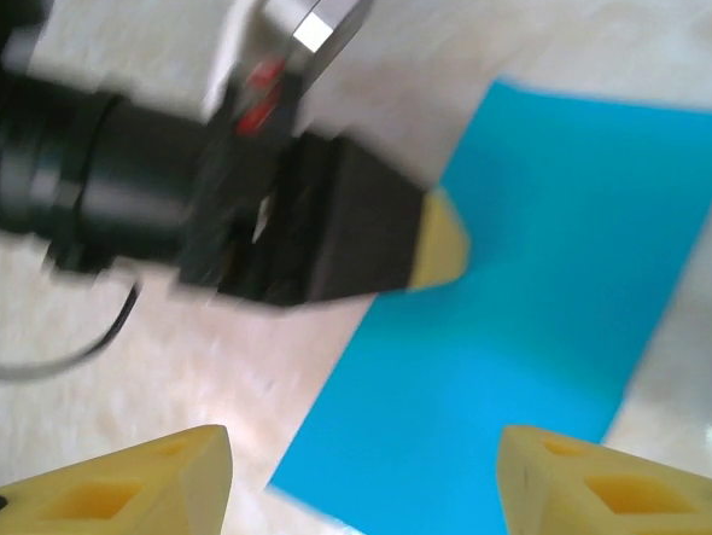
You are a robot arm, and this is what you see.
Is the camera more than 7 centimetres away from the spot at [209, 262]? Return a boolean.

true

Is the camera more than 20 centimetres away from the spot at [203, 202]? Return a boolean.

false

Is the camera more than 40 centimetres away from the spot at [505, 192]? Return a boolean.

false

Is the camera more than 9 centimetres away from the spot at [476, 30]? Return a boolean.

true

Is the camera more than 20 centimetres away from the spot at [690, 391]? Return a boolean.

false

